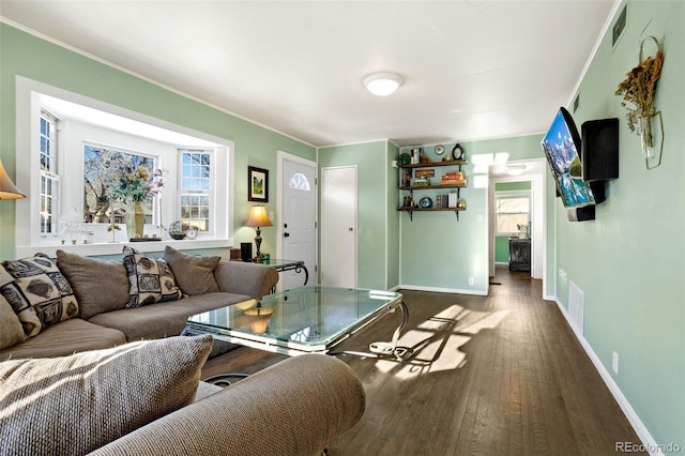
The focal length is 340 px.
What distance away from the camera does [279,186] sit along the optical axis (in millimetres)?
4770

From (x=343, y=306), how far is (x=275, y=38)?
1988 millimetres

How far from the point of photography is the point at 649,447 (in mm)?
1607

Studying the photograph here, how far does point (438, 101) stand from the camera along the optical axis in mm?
3643

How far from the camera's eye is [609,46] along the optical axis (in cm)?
226

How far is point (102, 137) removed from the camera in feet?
10.8

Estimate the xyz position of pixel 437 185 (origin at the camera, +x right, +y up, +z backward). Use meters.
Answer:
(1.48, 0.66, -5.32)

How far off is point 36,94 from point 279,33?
181 cm

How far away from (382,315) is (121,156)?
3093 mm

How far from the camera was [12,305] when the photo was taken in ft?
6.11

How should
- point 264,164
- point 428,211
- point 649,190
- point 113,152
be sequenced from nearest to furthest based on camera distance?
point 649,190 → point 113,152 → point 264,164 → point 428,211

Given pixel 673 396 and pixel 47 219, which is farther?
pixel 47 219

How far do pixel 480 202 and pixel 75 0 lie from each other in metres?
4.93

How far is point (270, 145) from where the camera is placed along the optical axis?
4633mm

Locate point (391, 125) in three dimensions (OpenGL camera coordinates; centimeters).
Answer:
(65, 137, -456)

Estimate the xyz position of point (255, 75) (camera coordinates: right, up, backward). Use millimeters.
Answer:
(-781, 1366, -3053)

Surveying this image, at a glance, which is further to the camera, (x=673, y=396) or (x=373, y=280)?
(x=373, y=280)

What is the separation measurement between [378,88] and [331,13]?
3.34 feet

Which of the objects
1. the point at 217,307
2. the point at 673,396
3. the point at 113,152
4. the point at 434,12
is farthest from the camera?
the point at 113,152

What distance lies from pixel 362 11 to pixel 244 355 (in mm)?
2625

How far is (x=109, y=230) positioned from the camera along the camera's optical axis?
324 cm

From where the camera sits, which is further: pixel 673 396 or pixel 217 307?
pixel 217 307

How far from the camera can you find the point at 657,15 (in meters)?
1.57
